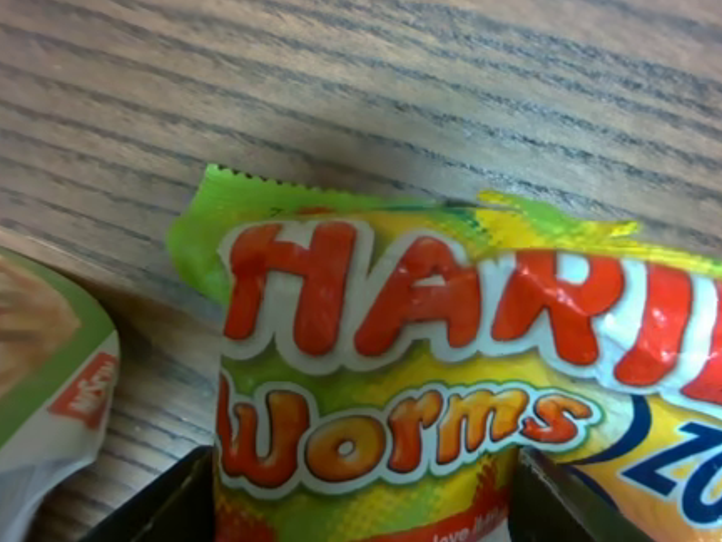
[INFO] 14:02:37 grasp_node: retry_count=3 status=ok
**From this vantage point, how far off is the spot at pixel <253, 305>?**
0.074 m.

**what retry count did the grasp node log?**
3 retries

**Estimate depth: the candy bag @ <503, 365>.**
0.084 m.

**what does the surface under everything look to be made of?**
It looks like wood, or something with a wood-grain finish.

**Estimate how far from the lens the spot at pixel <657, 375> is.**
0.086 m.

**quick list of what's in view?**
Haribo Worms bag, part of a Nissin package, wood-grain surface, dark gripper tips

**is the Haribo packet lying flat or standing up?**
lying flat

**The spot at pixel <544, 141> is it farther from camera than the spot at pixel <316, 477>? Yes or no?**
Yes.

